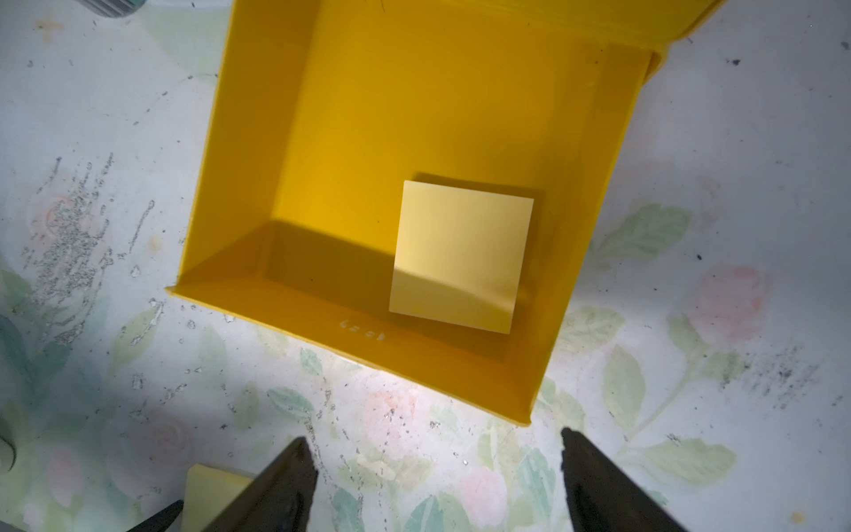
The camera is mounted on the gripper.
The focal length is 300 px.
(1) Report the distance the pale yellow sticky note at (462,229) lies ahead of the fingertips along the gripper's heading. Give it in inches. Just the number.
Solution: 4.4
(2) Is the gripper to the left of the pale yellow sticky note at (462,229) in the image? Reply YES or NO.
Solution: YES.
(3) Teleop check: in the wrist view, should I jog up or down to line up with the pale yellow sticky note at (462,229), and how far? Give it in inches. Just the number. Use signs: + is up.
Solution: +1.2
